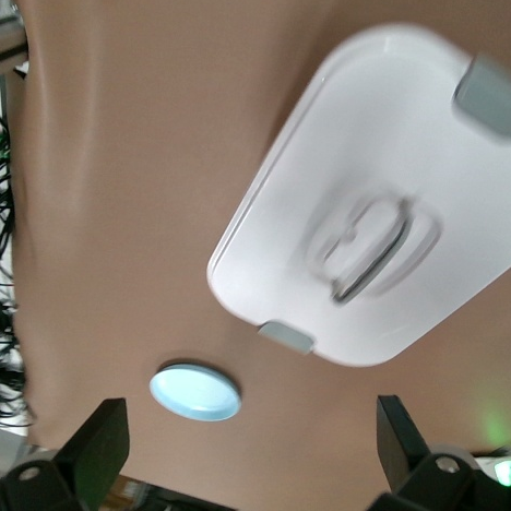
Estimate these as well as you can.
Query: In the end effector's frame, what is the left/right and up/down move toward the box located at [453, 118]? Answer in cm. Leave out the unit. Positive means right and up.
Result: (13.8, 13.8)
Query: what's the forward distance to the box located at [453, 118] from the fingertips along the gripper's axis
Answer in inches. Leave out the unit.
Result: 6.1
